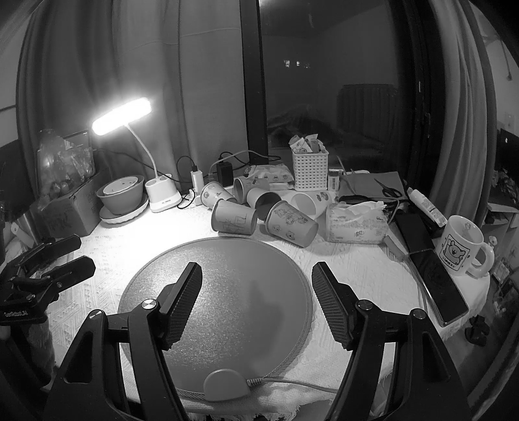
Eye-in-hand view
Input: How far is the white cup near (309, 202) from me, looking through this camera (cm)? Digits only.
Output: 41.3
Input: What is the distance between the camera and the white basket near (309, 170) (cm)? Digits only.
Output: 54.7
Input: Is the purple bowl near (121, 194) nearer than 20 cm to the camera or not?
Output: No
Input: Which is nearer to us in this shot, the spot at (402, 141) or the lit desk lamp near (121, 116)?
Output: lit desk lamp near (121, 116)
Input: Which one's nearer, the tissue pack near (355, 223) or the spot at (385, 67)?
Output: tissue pack near (355, 223)
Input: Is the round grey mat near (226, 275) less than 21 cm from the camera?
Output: No
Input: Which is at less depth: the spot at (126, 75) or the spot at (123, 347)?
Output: spot at (123, 347)
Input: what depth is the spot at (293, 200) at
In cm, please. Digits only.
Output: 44.4
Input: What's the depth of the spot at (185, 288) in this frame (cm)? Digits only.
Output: 8.8
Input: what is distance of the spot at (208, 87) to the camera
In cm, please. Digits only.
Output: 47.5
